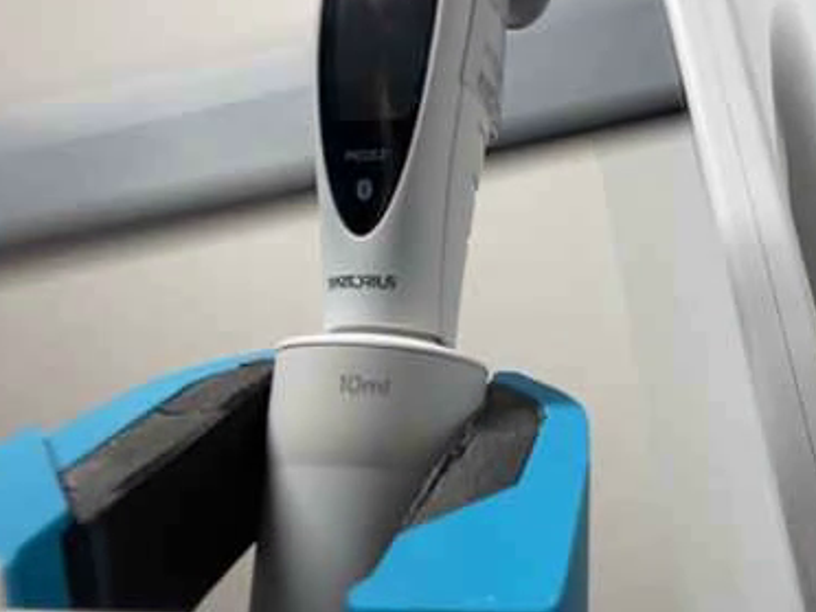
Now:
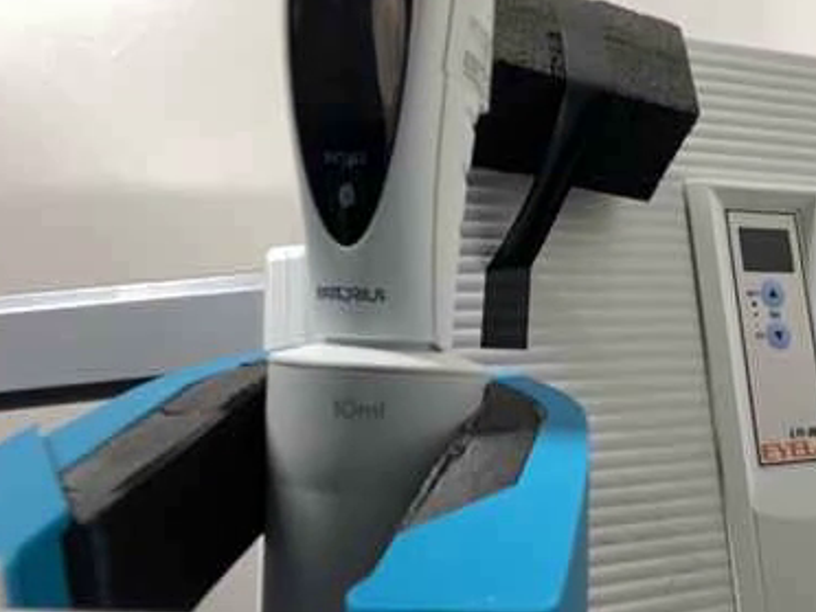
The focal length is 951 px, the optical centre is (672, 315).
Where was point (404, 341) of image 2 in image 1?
moved
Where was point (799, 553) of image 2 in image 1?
out of view
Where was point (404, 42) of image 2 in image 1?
moved
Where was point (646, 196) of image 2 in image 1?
out of view
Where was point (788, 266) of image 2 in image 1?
out of view
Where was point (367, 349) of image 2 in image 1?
moved
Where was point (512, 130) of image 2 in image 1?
out of view
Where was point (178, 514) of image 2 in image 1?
on the gripper
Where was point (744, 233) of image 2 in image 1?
out of view
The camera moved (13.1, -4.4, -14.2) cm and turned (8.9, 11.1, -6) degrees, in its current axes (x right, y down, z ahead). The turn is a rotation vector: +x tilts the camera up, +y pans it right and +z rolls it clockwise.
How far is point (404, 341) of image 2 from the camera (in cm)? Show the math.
In image 1: it moved, so can't triangulate
Estimated depth ~ 11.7 cm
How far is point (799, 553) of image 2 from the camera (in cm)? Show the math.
In image 1: out of view, so can't triangulate
Estimated depth ~ 40.9 cm
